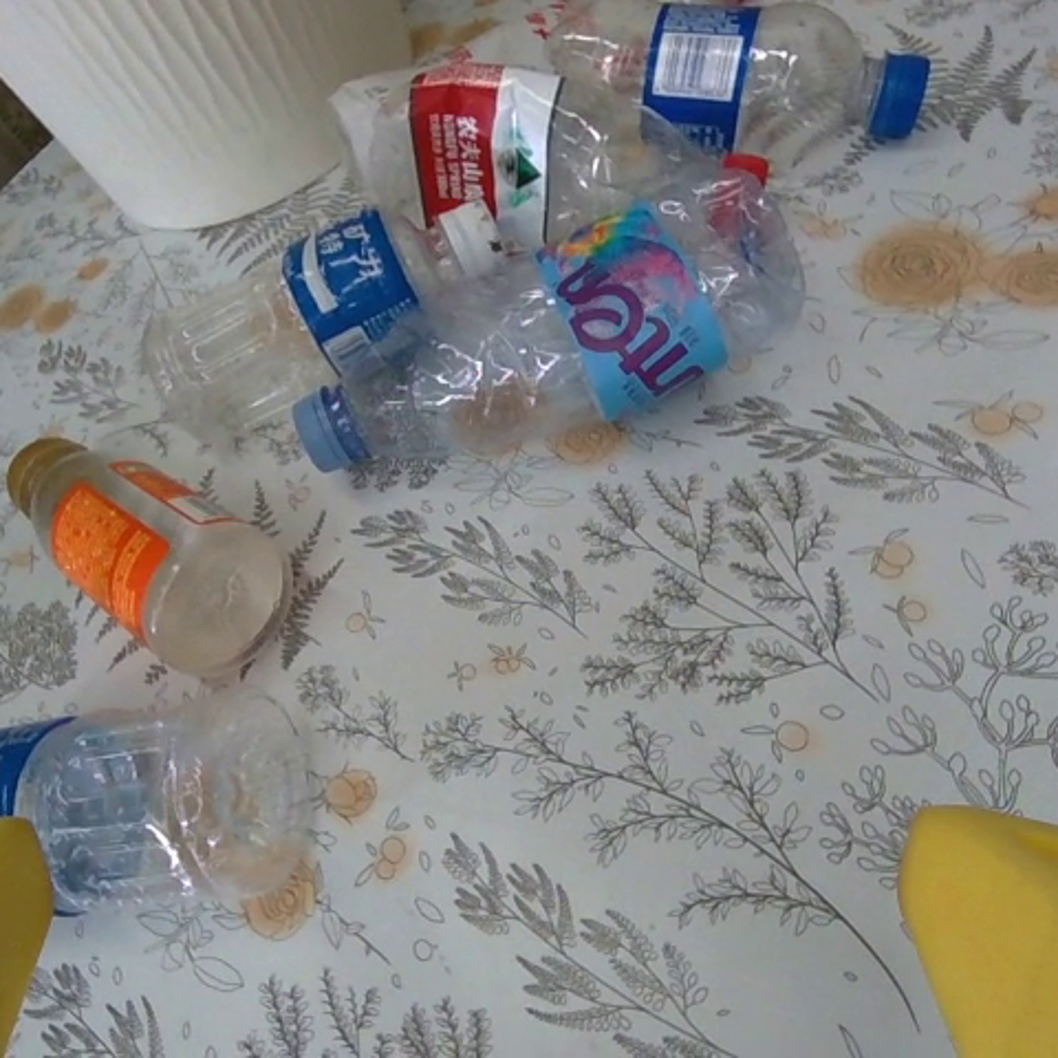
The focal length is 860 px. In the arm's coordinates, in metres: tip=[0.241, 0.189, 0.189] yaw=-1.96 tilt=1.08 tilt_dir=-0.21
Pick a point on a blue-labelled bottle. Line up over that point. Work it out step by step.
Blue-labelled bottle: pixel (106, 805)
Where the gripper would land: (685, 1013)
Error right in the picture ≈ -0.151 m
Error up in the picture ≈ 0.056 m
Picture right, in the arm's axes = (cos(yaw), sin(yaw)) = (cos(-1.96), sin(-1.96)) = (-0.379, -0.925)
Picture up, in the arm's axes = (-sin(yaw), cos(yaw)) = (0.925, -0.379)
Move = error right × picture right + error up × picture up = -0.151 × (-0.379, -0.925) + 0.056 × (0.925, -0.379) = (0.109, 0.118) m
Goal = tip + move = (0.241, 0.189) + (0.109, 0.118) = (0.350, 0.307) m
Distance to move = √(0.109² + 0.118²) = 0.161 m
Lined up already (within 0.02 m)? 0.161 ≥ 0.02, so no
